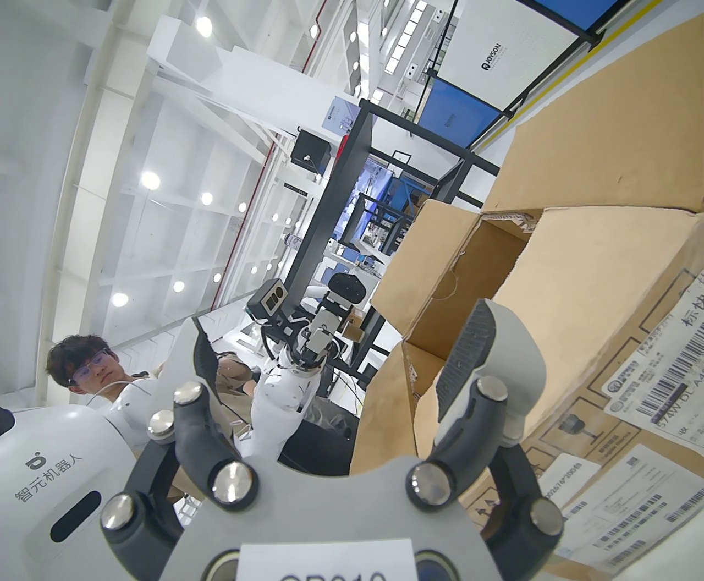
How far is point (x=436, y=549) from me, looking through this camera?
~48 millimetres.
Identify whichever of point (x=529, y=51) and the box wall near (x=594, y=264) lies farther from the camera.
Point (x=529, y=51).
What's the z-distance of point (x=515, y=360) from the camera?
~77 millimetres.
